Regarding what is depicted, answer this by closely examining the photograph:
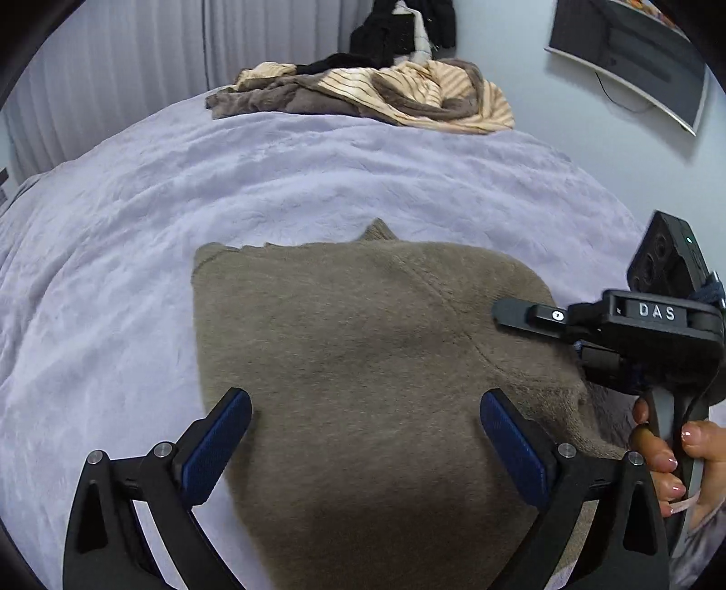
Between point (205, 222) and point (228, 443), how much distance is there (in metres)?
0.237

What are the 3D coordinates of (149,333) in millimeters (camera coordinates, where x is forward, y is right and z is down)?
(182, -181, 20)

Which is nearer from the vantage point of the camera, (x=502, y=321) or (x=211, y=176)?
(x=502, y=321)

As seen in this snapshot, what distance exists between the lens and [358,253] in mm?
175

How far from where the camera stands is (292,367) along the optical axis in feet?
0.439

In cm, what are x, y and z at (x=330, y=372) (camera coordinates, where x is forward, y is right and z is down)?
(13.4, -1.7, 3.1)

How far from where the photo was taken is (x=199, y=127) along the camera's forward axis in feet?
1.441

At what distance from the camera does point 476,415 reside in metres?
0.124

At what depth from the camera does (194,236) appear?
234mm

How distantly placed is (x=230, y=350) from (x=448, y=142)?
37.5 cm

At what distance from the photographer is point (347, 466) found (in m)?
0.110

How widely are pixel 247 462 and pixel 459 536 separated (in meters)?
0.106

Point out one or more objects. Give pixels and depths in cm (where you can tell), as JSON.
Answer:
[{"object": "lavender bedspread", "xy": [135, 218], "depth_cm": 25.3}, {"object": "taupe knit sweater", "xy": [363, 344], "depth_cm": 14.1}, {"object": "monitor", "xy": [630, 59]}]

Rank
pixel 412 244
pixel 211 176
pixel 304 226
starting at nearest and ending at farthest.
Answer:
pixel 412 244 < pixel 304 226 < pixel 211 176

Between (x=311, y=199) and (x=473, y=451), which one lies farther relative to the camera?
(x=311, y=199)

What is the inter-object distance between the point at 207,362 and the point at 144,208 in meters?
0.282

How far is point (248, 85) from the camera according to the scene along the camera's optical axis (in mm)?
537

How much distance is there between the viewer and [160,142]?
1.417 ft
